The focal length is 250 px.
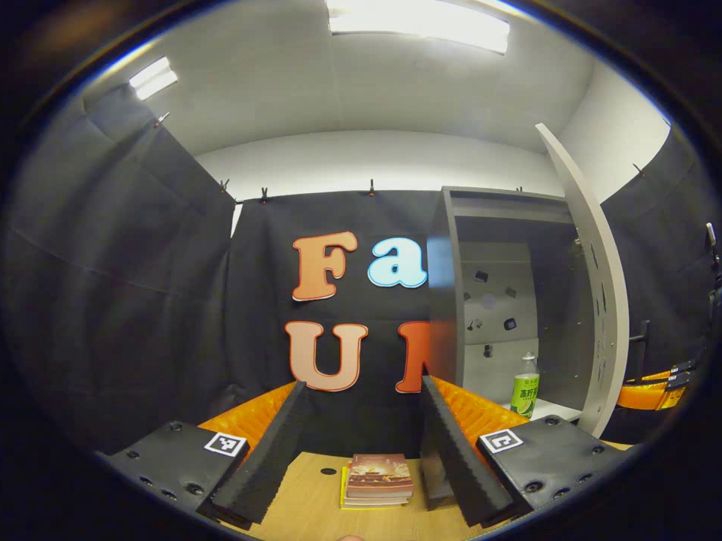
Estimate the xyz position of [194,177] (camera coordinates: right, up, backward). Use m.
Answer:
(-0.651, 0.415, -0.708)

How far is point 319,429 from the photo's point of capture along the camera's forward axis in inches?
32.48

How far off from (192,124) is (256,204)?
1.801 m

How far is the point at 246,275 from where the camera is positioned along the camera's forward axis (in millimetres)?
966

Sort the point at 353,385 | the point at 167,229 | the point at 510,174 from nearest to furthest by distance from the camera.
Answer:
the point at 167,229 → the point at 353,385 → the point at 510,174

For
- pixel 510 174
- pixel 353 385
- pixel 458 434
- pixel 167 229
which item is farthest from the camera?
pixel 510 174

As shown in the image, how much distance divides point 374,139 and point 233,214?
5.395 ft

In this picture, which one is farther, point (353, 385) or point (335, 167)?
point (335, 167)

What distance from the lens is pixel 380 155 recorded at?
1.934 metres

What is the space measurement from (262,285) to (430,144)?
202.1 cm

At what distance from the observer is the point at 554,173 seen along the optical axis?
5.314ft

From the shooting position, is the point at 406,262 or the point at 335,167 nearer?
the point at 406,262

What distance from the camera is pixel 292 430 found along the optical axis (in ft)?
0.333

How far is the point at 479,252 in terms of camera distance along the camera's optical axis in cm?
76.1

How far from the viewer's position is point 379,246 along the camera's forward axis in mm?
1014

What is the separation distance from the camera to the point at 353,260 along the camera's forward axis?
1004 mm

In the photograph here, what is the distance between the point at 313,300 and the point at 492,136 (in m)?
2.424

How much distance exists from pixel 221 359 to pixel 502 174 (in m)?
2.480

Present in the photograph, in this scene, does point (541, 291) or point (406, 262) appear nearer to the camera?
point (541, 291)

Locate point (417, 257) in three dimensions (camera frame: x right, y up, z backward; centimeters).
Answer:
(23.2, 6.2, -97.4)

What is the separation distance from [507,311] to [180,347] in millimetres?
1101

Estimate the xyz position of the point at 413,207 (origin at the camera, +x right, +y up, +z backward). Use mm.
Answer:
(244, 338, -1070)

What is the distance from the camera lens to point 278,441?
0.078 m
